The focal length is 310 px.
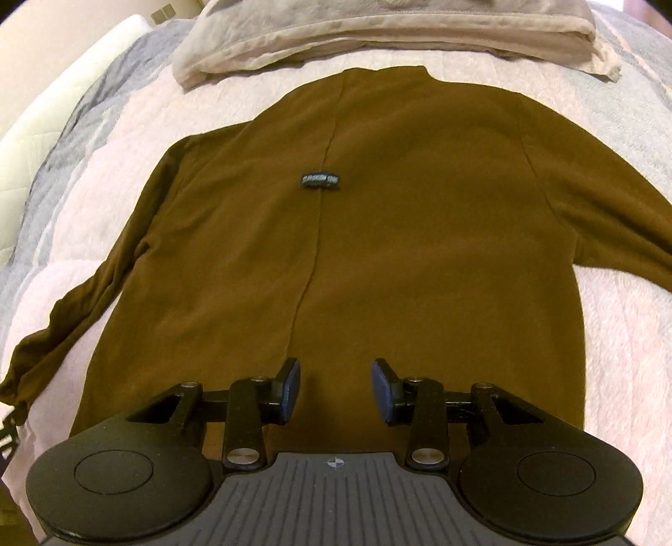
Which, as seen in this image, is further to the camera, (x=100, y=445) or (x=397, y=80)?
(x=397, y=80)

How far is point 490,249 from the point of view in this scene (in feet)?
0.598

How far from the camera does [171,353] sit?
0.715 feet

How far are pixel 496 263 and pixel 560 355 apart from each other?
0.074 m

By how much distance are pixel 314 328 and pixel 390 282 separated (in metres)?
0.057

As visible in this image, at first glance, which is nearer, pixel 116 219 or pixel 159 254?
pixel 159 254

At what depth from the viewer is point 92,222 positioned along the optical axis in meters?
0.366

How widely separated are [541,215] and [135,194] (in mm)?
460

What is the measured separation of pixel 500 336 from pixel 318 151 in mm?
211

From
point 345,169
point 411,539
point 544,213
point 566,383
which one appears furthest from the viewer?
point 345,169

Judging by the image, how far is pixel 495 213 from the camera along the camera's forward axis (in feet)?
0.623

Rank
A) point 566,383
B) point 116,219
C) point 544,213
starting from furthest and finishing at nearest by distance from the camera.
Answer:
point 116,219 → point 544,213 → point 566,383

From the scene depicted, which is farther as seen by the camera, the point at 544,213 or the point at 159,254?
the point at 159,254

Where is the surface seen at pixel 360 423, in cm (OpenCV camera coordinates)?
(2.0, 7.9, 16.3)

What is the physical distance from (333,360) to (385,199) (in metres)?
0.124

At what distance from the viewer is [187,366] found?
20.9cm

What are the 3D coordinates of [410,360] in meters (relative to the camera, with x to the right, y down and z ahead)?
(0.049, 0.043, 0.170)

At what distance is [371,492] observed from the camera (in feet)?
0.155

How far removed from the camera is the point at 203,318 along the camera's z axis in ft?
0.729

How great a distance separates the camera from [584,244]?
161mm

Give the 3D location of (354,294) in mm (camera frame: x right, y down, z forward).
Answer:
(18, 5, 197)

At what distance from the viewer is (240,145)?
0.982 ft

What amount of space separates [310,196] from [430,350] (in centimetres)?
15.2
